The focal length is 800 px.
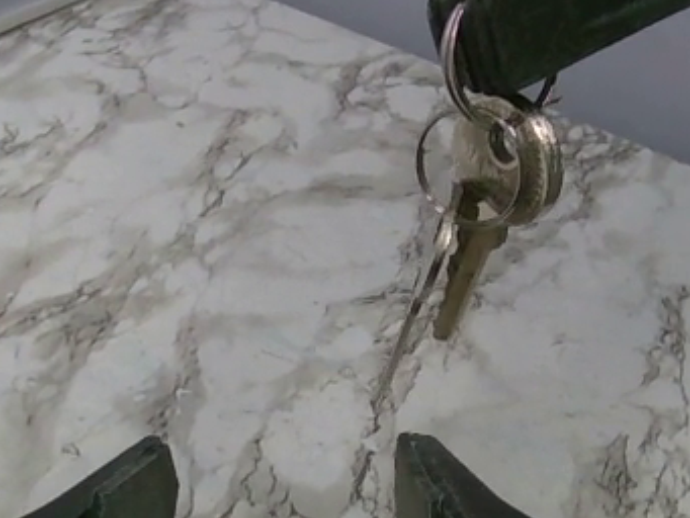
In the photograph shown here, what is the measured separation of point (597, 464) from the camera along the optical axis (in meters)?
0.373

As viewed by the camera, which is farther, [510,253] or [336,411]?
[510,253]

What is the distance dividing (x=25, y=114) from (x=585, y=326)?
37.4cm

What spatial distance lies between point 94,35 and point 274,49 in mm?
137

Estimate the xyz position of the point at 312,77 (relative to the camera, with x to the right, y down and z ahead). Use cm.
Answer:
(-2.5, -13.5, 62.0)

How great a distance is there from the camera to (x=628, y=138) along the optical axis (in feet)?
2.160

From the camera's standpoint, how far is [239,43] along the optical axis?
2.105ft

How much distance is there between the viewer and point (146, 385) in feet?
1.197

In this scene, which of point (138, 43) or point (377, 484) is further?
point (138, 43)

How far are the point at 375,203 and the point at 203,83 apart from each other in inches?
6.71

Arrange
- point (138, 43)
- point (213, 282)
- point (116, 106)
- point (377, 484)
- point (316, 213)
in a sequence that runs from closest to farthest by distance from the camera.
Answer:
point (377, 484)
point (213, 282)
point (316, 213)
point (116, 106)
point (138, 43)

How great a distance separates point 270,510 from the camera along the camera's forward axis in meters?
0.324

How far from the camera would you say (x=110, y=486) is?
0.357ft

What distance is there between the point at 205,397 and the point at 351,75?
34.4 cm

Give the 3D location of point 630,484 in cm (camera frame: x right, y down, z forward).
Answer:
(13.4, 10.6, 36.7)

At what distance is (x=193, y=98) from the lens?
56.8 cm

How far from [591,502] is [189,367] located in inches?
7.82

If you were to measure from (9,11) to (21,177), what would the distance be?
0.225m

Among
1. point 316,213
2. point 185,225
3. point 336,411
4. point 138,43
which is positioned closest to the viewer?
point 336,411

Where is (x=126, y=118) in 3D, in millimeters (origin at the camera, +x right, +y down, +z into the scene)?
(-145, -92, 536)

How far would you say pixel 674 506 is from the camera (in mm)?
361

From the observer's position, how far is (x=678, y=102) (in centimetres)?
63.1

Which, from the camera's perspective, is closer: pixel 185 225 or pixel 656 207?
pixel 185 225
